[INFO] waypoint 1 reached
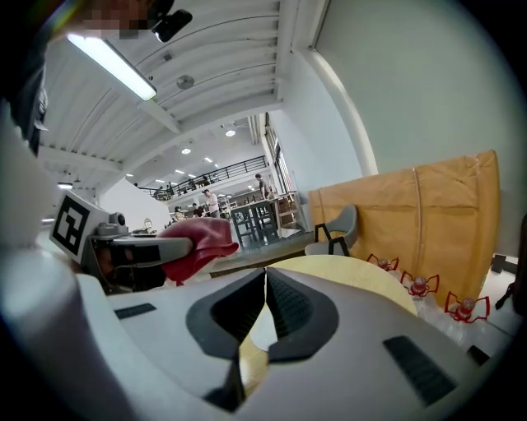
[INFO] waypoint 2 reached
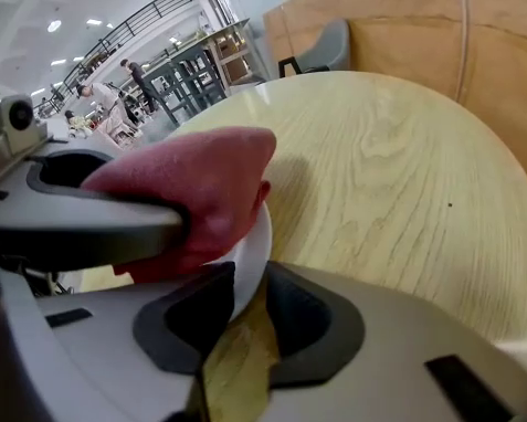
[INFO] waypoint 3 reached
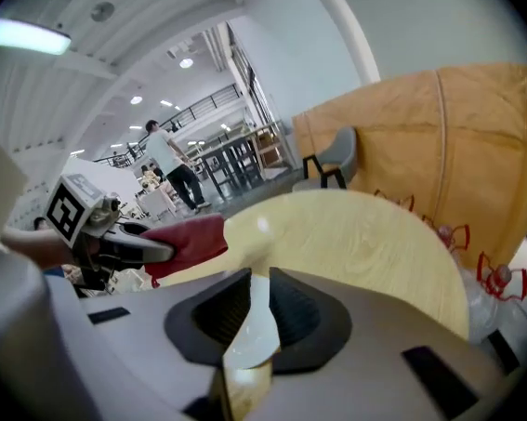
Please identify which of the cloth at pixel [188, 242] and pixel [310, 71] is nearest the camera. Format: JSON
{"result": "cloth at pixel [188, 242]"}
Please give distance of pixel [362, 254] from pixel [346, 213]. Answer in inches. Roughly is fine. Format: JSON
{"result_in": 5}
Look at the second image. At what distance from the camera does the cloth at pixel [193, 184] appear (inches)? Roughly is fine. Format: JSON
{"result_in": 3}
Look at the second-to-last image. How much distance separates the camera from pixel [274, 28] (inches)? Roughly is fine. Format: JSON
{"result_in": 36}
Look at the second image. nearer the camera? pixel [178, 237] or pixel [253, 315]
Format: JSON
{"result": "pixel [178, 237]"}
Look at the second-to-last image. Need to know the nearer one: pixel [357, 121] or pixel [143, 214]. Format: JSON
{"result": "pixel [143, 214]"}
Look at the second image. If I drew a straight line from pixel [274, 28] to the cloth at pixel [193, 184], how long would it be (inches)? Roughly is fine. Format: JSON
{"result_in": 70}
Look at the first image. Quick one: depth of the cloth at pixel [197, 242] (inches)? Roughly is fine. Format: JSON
{"result_in": 7}
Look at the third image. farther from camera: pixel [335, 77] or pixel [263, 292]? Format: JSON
{"result": "pixel [335, 77]"}
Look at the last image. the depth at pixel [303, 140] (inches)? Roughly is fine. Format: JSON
{"result_in": 62}
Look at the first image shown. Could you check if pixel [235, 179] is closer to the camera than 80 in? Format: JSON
{"result": false}
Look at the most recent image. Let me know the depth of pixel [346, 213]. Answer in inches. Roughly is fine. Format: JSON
{"result_in": 12}
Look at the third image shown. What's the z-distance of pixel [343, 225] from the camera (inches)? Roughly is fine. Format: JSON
{"result_in": 11}
